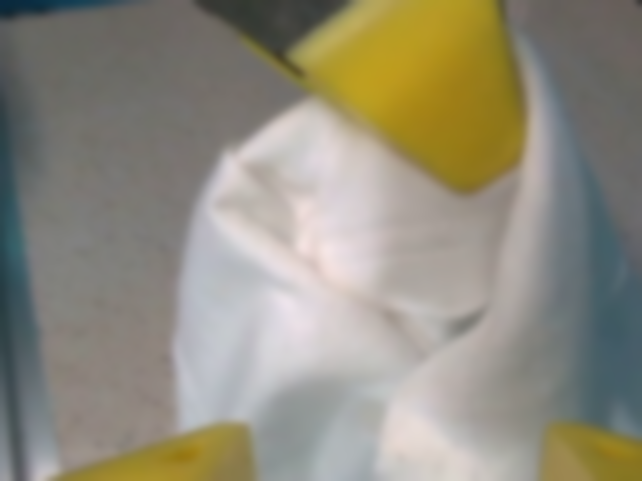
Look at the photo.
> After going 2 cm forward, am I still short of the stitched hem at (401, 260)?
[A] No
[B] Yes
B
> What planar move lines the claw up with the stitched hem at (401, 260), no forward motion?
Right 0.1 cm; up 1.7 cm
